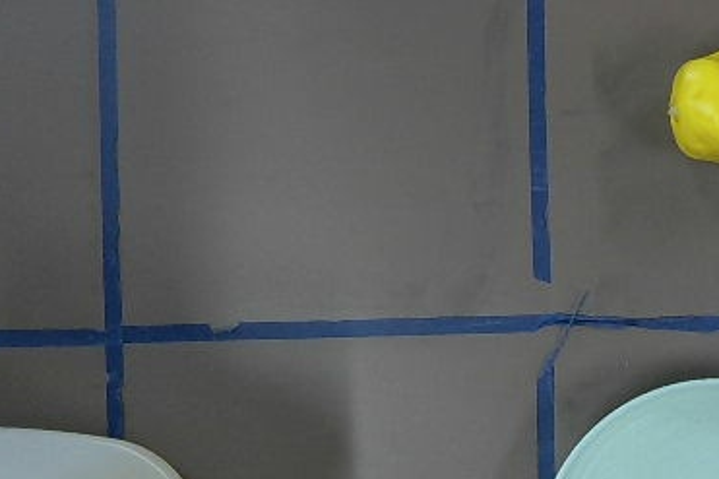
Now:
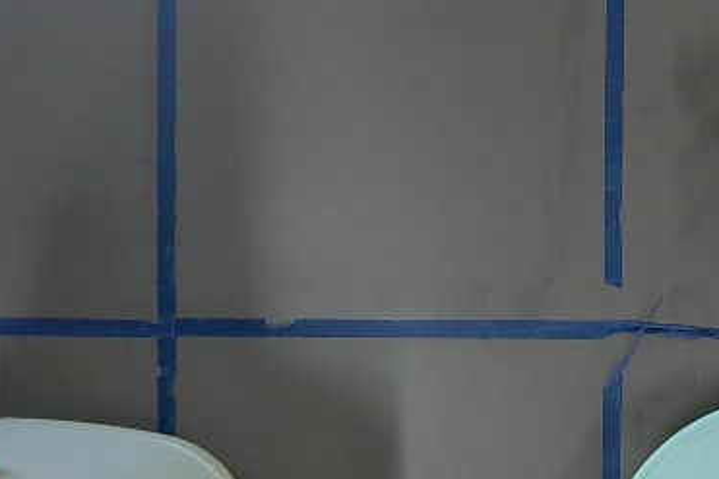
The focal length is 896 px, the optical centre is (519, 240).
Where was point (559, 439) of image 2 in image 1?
[495, 429]
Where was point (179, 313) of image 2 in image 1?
[125, 321]
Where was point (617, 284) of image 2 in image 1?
[546, 279]
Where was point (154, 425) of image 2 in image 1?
[103, 429]
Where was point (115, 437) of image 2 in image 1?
[64, 441]
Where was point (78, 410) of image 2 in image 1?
[29, 418]
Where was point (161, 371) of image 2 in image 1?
[110, 377]
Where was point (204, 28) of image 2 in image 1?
[143, 46]
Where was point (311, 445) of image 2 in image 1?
[257, 444]
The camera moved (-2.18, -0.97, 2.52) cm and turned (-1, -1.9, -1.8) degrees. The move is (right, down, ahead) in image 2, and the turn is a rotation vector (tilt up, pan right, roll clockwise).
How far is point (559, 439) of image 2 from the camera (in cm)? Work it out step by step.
In image 1: (495, 429)
Lens distortion: small
Corrected for the turn = (495, 429) rotated by (1, 1.9, 1.8) degrees = (519, 412)
Parallax in x = 519 − 559 = -40 px
Pixels from centre = 519 − 519 = 0 px
Depth = (focal length × move right − pixels from centre × move ahead) / parallax = (896 × (-2.18) − 0 × 2.52) / (-40) = (-1953.28 − 0) / (-40) = -1953.28 / (-40) = 48.8 cm
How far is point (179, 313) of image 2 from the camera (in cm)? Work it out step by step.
In image 1: (125, 321)
Lens distortion: small
Corrected for the turn = (125, 321) rotated by (1, 1.9, 1.8) degrees = (158, 292)
Parallax in x = 158 − 179 = -21 px
Pixels from centre = 158 − 519 = -361 px
Depth = (focal length × move right − pixels from centre × move ahead) / parallax = (896 × (-2.18) − (-361) × 2.52) / (-21) = (-1953.28 − (-909.72)) / (-21) = -1043.56 / (-21) = 49.7 cm
